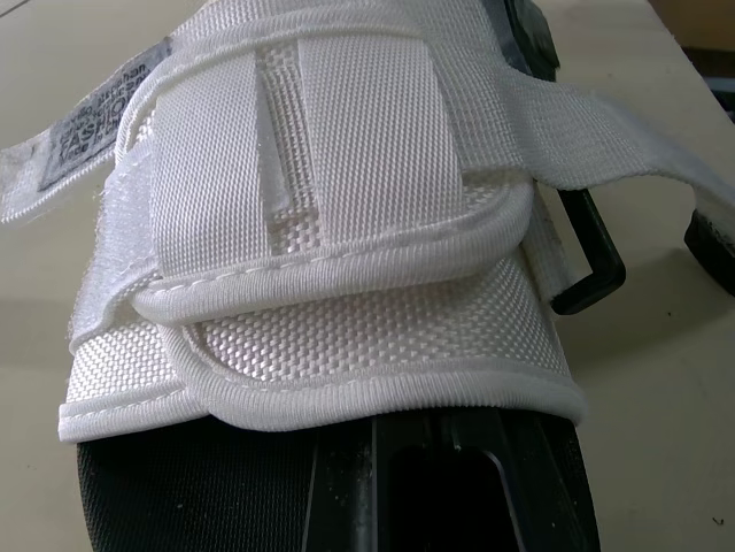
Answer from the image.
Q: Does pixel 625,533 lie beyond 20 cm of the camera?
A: No
